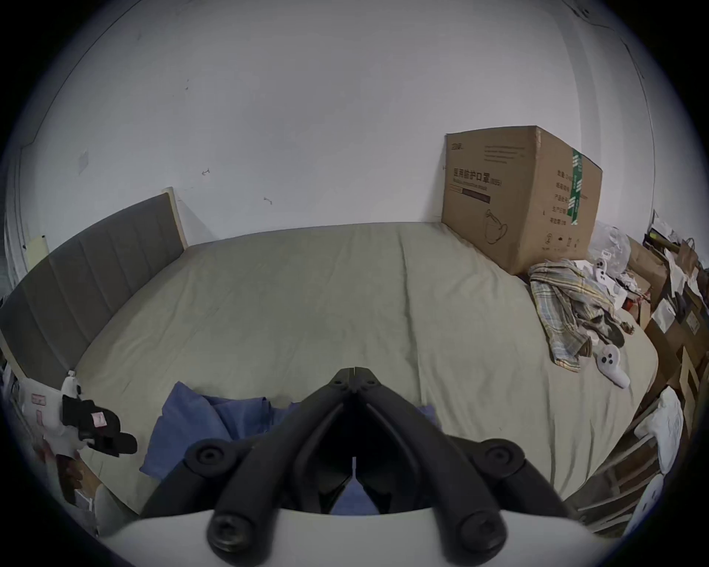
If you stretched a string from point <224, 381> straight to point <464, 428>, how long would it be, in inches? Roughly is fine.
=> ~15 in
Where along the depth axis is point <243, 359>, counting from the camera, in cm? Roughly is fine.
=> ~34 cm
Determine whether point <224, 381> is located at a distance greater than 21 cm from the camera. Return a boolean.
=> true
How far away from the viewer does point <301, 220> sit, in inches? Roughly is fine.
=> ~40 in
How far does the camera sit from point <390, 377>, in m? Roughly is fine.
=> ~0.31 m
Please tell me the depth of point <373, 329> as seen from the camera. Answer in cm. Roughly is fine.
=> ~41 cm
